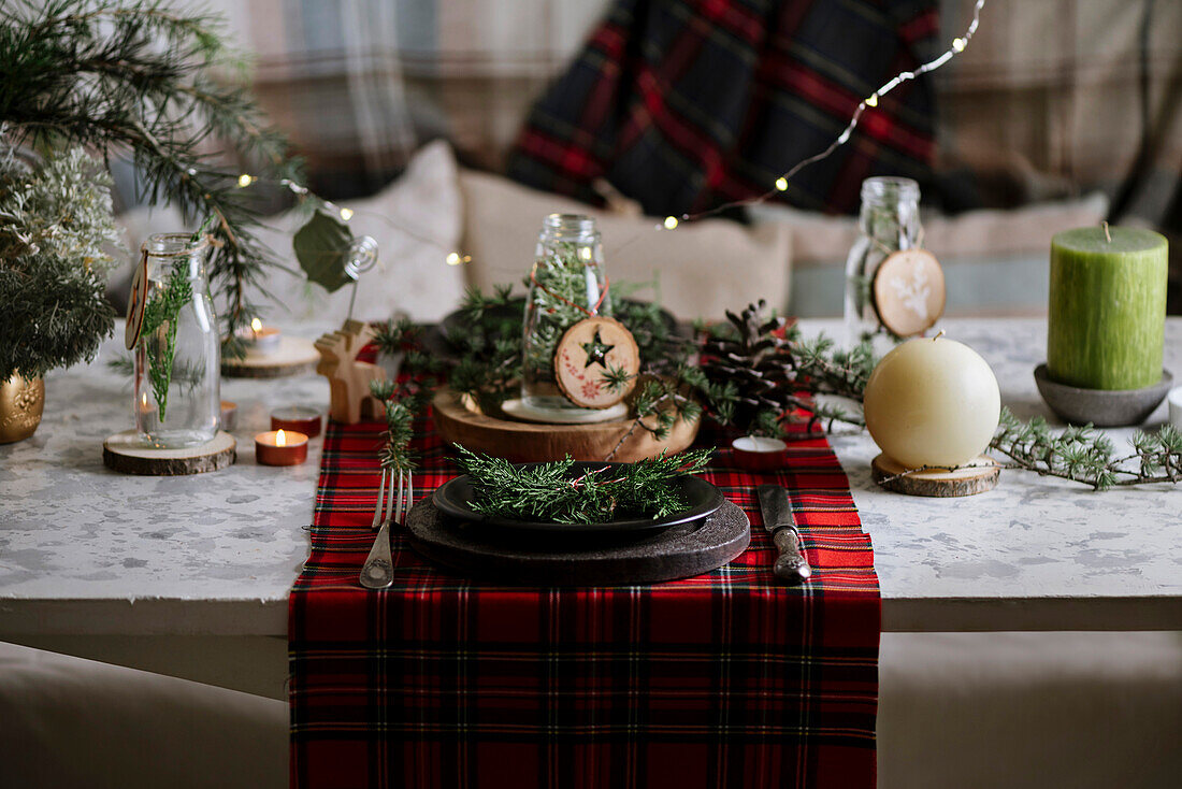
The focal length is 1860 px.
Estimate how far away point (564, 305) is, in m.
1.749
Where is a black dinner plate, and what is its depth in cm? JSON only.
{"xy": [685, 484], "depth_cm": 155.0}
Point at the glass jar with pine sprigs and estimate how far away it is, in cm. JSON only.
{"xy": [177, 346], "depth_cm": 169.3}
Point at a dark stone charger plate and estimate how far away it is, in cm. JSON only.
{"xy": [579, 549], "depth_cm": 144.9}
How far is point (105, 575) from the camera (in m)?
1.468
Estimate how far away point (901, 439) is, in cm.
163.3
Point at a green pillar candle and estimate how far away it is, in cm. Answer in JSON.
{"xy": [1107, 307], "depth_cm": 179.6}
